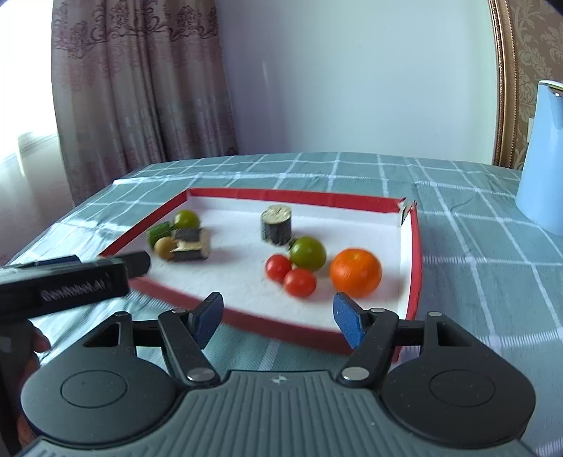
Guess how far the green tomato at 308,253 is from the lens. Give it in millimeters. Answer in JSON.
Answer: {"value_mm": 237}
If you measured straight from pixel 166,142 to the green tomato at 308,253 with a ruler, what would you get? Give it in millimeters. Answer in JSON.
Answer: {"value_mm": 1004}
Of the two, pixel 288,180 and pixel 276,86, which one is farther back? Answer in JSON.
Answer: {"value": "pixel 276,86"}
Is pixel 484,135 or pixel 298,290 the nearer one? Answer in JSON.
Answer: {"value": "pixel 298,290"}
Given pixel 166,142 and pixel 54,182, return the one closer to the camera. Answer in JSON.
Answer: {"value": "pixel 54,182"}
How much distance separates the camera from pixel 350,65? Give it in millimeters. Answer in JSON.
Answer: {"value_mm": 876}
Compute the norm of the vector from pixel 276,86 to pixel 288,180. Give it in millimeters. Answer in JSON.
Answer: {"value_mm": 859}
